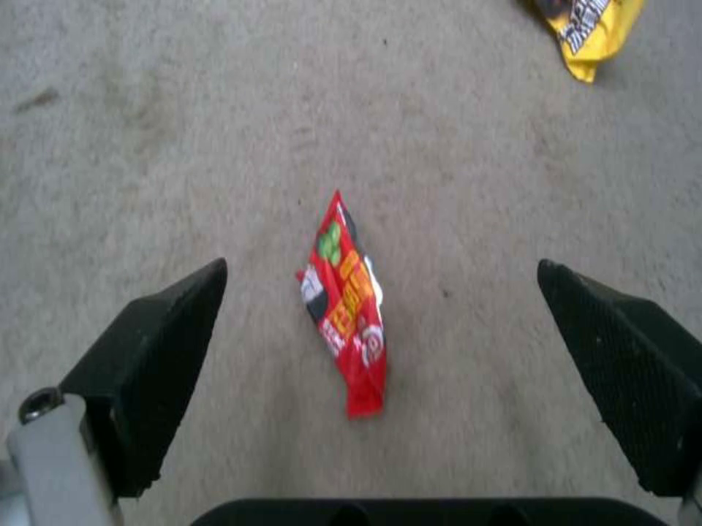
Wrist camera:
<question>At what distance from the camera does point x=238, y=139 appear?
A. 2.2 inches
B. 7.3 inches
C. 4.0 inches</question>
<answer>B. 7.3 inches</answer>
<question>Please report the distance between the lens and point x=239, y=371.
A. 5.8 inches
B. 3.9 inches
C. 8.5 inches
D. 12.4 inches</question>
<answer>A. 5.8 inches</answer>
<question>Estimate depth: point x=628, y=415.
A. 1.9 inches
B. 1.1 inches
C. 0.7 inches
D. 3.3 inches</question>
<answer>D. 3.3 inches</answer>
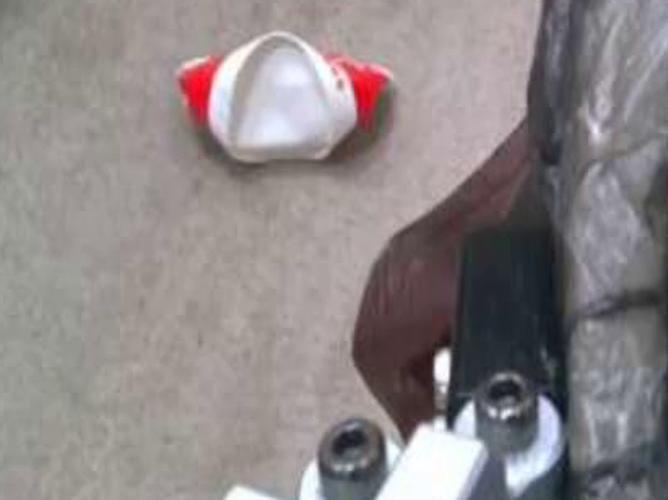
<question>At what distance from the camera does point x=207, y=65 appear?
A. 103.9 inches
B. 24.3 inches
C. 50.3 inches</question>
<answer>B. 24.3 inches</answer>
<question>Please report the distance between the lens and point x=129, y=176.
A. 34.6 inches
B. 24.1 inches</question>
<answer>B. 24.1 inches</answer>
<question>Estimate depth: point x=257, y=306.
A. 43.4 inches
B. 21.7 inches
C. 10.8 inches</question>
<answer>B. 21.7 inches</answer>
